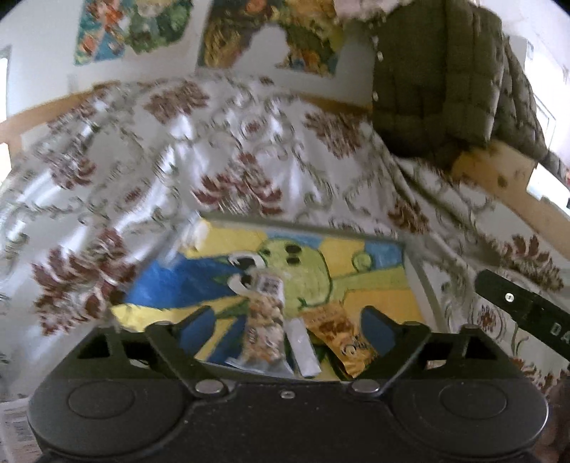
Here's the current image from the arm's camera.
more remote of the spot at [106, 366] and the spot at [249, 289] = spot at [249, 289]
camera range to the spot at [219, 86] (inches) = 22.0
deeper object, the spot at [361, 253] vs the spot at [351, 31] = spot at [351, 31]
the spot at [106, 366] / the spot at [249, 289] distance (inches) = 10.6
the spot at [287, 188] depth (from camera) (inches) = 19.8
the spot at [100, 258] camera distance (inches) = 11.4
